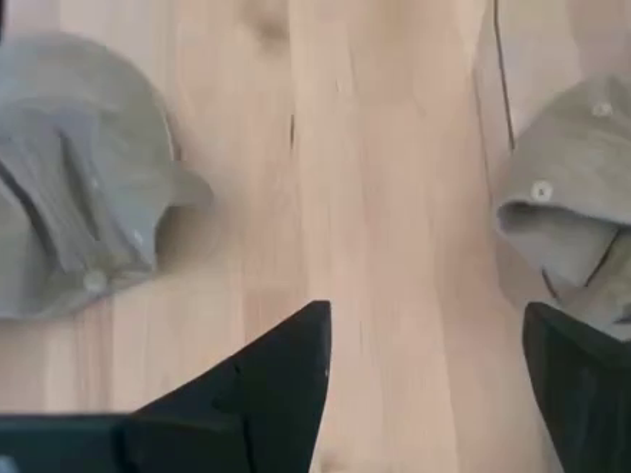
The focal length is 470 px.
distance, fingertips to the tan hat at (x=70, y=179) ... 0.307 meters
